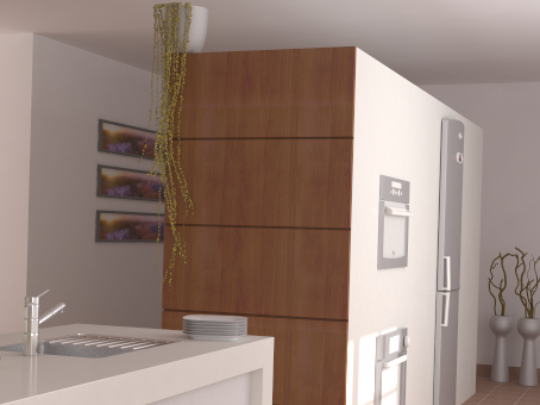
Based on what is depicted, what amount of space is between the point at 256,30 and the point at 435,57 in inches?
63.5

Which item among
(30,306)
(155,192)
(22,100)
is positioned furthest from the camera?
(155,192)

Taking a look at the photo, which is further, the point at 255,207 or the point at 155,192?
the point at 155,192

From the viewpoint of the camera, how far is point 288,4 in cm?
616

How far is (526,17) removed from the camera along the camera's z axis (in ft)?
21.0

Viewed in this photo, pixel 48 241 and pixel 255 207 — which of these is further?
pixel 48 241

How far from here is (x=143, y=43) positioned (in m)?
7.55

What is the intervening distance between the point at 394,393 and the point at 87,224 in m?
3.32

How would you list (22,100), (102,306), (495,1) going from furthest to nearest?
(102,306) → (22,100) → (495,1)

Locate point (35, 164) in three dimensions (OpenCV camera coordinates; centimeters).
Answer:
(-163, -26, 726)

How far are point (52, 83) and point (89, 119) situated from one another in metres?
0.57

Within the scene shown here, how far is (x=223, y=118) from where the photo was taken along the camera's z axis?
4855 mm

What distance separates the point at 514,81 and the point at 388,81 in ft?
13.4

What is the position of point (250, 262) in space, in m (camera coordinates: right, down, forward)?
(-0.09, 0.27, 4.78)

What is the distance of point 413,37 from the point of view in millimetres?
7120

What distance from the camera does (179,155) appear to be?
493 cm

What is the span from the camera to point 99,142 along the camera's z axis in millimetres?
8092

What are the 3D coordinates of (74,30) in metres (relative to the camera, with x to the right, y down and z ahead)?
(-1.32, -1.16, 7.10)

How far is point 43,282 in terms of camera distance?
7.38 meters

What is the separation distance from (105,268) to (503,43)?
135 inches

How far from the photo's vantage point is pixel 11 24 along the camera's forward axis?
6935 millimetres

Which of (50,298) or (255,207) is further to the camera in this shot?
(50,298)

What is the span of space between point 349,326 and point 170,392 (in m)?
1.78
